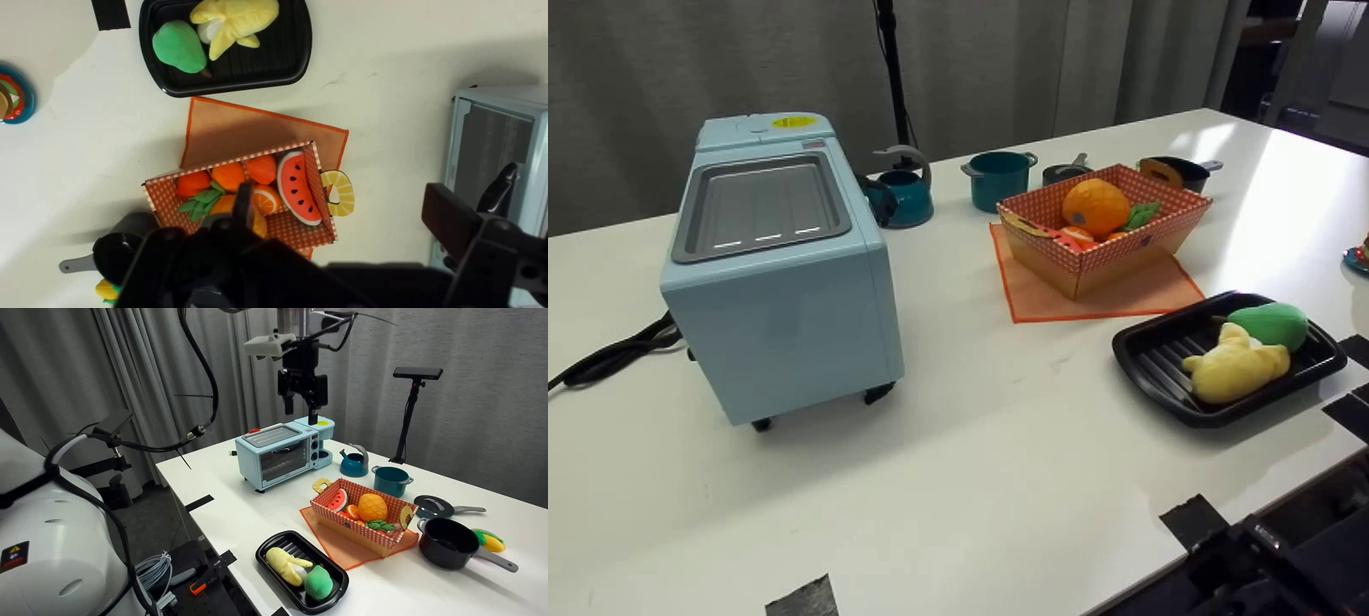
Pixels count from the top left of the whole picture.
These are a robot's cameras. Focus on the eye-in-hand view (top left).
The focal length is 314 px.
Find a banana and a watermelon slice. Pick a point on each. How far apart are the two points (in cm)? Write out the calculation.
Banana: pixel (251, 17), depth ~ 44.0 cm
Watermelon slice: pixel (297, 188), depth ~ 50.3 cm
Gap across the image ~ 25.4 cm
Depth gap = 50.3 - 44.0 = 6.3 cm
Distance = sqrt(gap across the image**2 + depth gap**2) = sqrt(25.4**2 + 6.3**2) = 26.2 cm
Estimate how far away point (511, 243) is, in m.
0.104
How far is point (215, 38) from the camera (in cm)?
45.5
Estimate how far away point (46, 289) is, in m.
0.658
